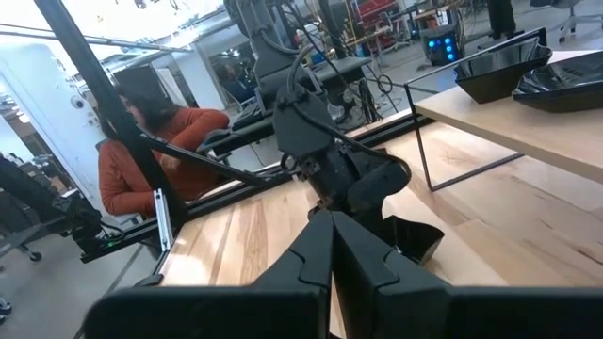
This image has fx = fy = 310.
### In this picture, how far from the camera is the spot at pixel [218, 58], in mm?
4120mm

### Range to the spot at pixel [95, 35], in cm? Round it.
371cm

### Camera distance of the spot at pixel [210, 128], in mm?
1284mm

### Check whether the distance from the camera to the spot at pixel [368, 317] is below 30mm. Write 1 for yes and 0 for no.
0

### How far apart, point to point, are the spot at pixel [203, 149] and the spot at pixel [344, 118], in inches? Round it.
99in

